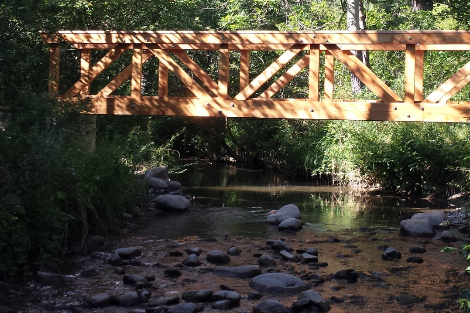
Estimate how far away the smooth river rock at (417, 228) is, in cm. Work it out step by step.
Opposite edges: (399, 228), (433, 228)
Real size ~ 39.5 cm
Size in pixels = 433 - 399 = 34 px
Focal length ~ 680 px
Distance from the camera = focal length * real size / size in pixels = 680 * 39.5 / 34 = 790.0 cm
